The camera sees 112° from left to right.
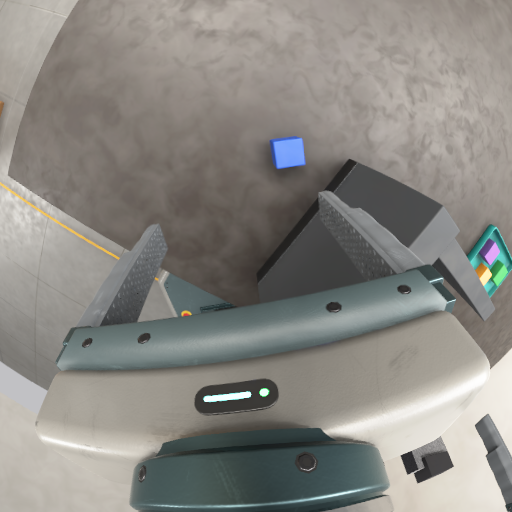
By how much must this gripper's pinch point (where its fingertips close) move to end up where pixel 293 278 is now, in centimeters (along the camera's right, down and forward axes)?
(6.0, 5.7, 12.3)

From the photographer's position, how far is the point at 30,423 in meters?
2.237

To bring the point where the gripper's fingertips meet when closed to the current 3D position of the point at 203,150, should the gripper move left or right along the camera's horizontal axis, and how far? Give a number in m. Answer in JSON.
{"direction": "left", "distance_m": 0.060}

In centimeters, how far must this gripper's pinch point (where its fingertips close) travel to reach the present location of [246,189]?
17.7

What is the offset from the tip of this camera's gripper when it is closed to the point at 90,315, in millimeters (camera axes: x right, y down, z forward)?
(-66, 57, -101)

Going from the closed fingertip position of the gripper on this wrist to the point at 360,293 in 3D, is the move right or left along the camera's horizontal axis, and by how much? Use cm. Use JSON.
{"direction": "right", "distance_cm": 4.5}

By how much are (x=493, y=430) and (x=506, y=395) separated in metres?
2.512

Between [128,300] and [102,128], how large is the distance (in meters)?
0.310

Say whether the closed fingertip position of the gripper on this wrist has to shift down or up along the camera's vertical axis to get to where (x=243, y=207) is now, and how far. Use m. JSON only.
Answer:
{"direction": "up", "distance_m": 0.043}

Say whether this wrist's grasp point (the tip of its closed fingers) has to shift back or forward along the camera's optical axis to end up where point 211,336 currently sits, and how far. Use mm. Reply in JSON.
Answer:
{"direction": "back", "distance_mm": 135}

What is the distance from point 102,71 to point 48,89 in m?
0.102

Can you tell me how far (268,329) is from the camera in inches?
2.76

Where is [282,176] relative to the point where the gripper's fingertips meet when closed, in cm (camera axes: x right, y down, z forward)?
(5.1, -8.6, 15.7)

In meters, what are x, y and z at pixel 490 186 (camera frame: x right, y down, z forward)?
(0.496, -0.147, 0.383)

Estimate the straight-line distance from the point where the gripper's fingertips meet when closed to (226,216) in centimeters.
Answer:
18.7

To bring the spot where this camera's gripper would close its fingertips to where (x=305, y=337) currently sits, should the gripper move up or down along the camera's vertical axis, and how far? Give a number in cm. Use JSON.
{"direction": "down", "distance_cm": 5.0}

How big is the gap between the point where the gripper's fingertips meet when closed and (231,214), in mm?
186

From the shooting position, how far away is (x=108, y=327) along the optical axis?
80mm

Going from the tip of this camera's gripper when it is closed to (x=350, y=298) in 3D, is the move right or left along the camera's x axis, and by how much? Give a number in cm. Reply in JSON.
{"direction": "right", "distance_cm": 4.1}

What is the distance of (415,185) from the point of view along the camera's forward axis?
37.9 centimetres
